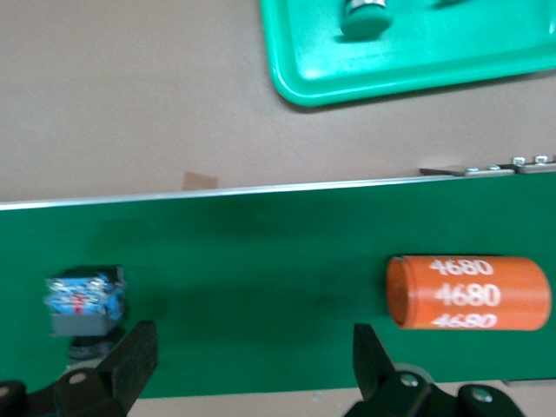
What lateral offset separates the green tray at pixel (435, 45) from the gripper's fingertips?
=> Right: 137 millimeters
How far forward is the green tray at pixel (435, 45), measured from the fingertips along where the gripper points?
=> 123 millimeters
tell me up or down in the wrist image to point at the green tray at pixel (435, 45)
=> Up
